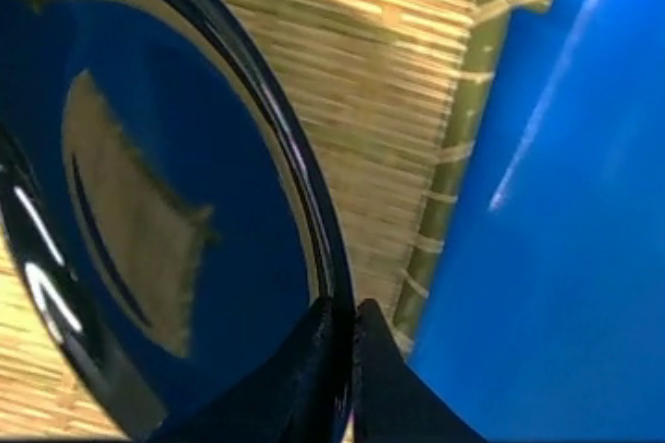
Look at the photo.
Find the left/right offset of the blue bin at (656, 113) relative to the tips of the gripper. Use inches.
Right: 3.6in.

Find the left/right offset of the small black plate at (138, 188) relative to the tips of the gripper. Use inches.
Left: 2.0in.

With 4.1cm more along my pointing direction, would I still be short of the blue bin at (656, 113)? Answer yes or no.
Yes.

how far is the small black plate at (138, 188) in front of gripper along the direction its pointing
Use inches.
1.4in.

